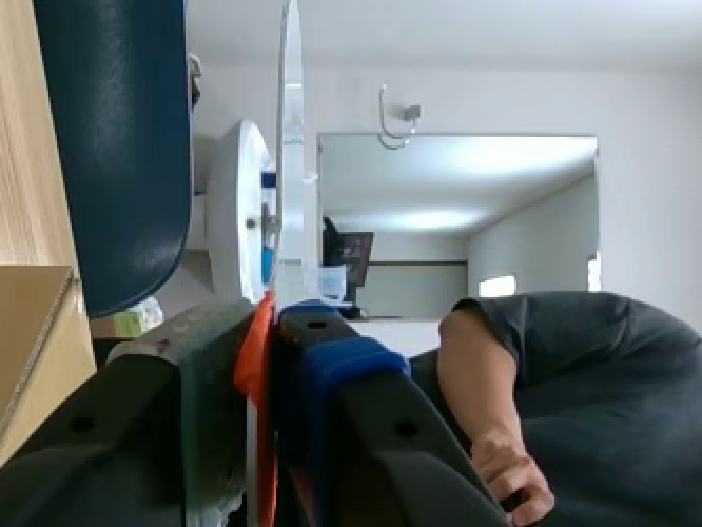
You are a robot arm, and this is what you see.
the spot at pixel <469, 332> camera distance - 1.04 m
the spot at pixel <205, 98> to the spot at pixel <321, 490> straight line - 2.80 m
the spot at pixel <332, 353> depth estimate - 0.10 m
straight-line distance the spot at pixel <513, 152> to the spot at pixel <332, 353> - 2.82 m
